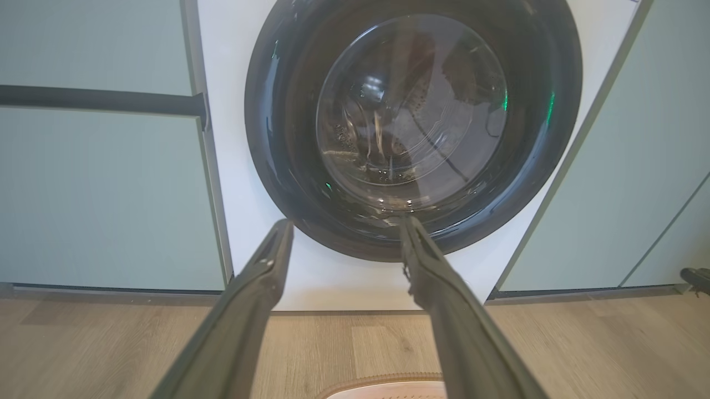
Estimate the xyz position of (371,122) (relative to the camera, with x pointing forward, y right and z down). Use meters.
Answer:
(0.444, 0.031, -0.113)

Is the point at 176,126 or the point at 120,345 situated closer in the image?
the point at 176,126

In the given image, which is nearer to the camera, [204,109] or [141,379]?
[204,109]

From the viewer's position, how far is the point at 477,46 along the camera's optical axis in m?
0.38

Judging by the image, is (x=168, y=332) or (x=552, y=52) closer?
(x=552, y=52)

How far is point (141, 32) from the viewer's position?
0.33m

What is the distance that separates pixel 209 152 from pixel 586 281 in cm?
96.6

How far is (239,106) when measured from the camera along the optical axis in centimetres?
38.2

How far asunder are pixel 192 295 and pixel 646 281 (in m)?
1.26

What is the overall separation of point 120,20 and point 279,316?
612 millimetres

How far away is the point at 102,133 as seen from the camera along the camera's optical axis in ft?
1.27

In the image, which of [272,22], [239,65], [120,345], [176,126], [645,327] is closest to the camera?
[272,22]

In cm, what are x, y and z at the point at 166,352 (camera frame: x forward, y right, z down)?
(53.8, -38.0, 32.9)

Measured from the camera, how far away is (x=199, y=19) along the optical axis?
32.7cm

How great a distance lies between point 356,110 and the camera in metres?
0.43

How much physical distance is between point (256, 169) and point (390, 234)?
252 mm

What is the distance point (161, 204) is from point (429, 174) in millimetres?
469

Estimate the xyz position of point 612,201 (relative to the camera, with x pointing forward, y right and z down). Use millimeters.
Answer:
(580, 573, 22)

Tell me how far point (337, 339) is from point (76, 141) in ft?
1.96

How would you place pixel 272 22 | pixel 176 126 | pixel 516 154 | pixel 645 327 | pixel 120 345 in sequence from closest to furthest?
pixel 272 22, pixel 176 126, pixel 516 154, pixel 120 345, pixel 645 327

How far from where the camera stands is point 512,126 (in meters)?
0.43

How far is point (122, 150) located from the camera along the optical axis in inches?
15.93

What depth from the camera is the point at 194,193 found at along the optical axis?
454mm
